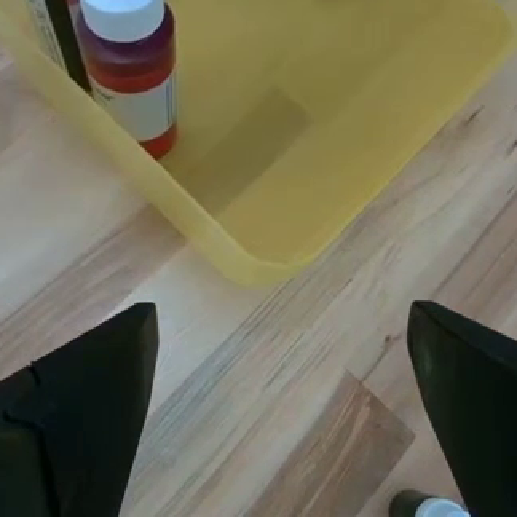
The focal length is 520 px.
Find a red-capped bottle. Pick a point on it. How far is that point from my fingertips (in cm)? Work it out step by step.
Where the fingertips would meet: pixel (287, 329), depth ≈ 11.0 cm
Red-capped bottle: pixel (125, 24), depth ≈ 16.1 cm
Ahead = object depth - fingertip depth = 16.1 - 11.0 = 5.1 cm
Right of the fingertips ≈ -4.6 cm
Down from the fingertips ≈ -8.6 cm
Distance = √(ahead² + right² + down²) = √(5.1² + (-4.6)² + (-8.6)²) = 11.0 cm
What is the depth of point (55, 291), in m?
0.225
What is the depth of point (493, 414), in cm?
7.7
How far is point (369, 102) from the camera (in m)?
0.275
